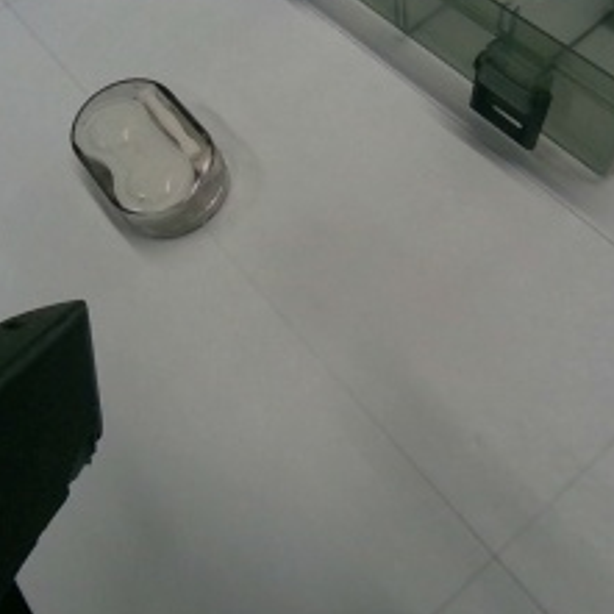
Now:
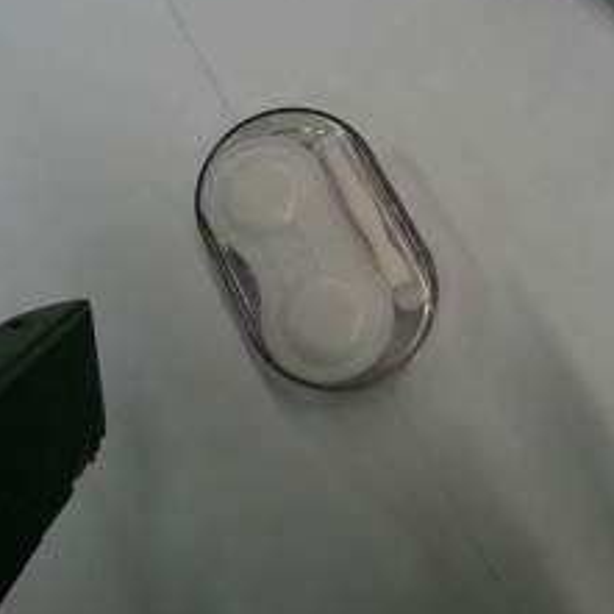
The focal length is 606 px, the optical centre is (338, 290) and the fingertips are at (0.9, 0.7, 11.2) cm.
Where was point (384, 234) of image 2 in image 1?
[184, 134]
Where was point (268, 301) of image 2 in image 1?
[118, 179]
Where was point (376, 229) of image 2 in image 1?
[179, 132]
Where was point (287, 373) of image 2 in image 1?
[133, 212]
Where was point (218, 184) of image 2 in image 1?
[84, 128]
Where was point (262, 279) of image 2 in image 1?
[114, 171]
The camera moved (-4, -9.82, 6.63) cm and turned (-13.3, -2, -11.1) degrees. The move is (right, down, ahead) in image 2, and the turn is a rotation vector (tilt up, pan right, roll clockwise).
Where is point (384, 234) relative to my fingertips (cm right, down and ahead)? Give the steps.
Same point in image 1: (184, 134)
Lens distortion: small
Without the rotation = (184, 134) rotated by (13.3, 2, 11.1) degrees = (242, -54)
Shift in y = -54 − 234 = -288 px
Pixels from centre = -54 − 290 = -344 px
Depth = (focal length × move down − pixels from centre × move ahead) ÷ shift = (606 × (-9.82) − (-344) × 6.63) ÷ (-288) = (-5950.92 − (-2280.72)) ÷ (-288) = -3670.2 ÷ (-288) = 12.7 cm
Right of the camera = (x − centre x) × depth ÷ focal length = (384 − 338) × 12.7 ÷ 606 = 1.0 cm
Down from the camera = (y − centre y) × depth ÷ focal length = (234 − 290) × 12.7 ÷ 606 = -1.2 cm
From the fingertips = (right, down, depth) − fingertips = (1.0, -1.2, 12.7) − (0.9, 0.7, 11.2) = (0.1, -1.9, 1.5) cm
Would closing now pinch that exact spot? no
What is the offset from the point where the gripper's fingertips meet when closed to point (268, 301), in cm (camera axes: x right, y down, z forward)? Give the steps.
Same point in image 1: (118, 179)
Lens distortion: small
Without the rotation = (118, 179) rotated by (13.3, 2, 11.1) degrees = (166, -15)
Shift in y = -15 − 301 = -316 px
Pixels from centre = -15 − 290 = -305 px
Depth = (focal length × move down − pixels from centre × move ahead) ÷ shift = (606 × (-9.82) − (-305) × 6.63) ÷ (-316) = (-5950.92 − (-2022.15)) ÷ (-316) = -3928.77 ÷ (-316) = 12.4 cm
Right of the camera = (x − centre x) × depth ÷ focal length = (268 − 338) × 12.4 ÷ 606 = -1.4 cm
Down from the camera = (y − centre y) × depth ÷ focal length = (301 − 290) × 12.4 ÷ 606 = 0.2 cm
From the fingertips = (right, down, depth) − fingertips = (-1.4, 0.2, 12.4) − (0.9, 0.7, 11.2) = (-2.3, -0.5, 1.2) cm
Would closing now pinch that exact spot? maybe
